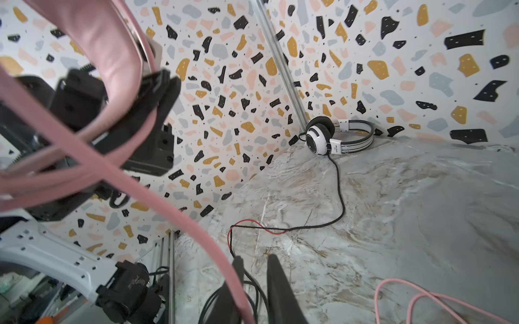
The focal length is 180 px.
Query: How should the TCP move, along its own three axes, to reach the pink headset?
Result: The fingertips need to go 4.6 inches left, 4.4 inches up and 3.9 inches forward.
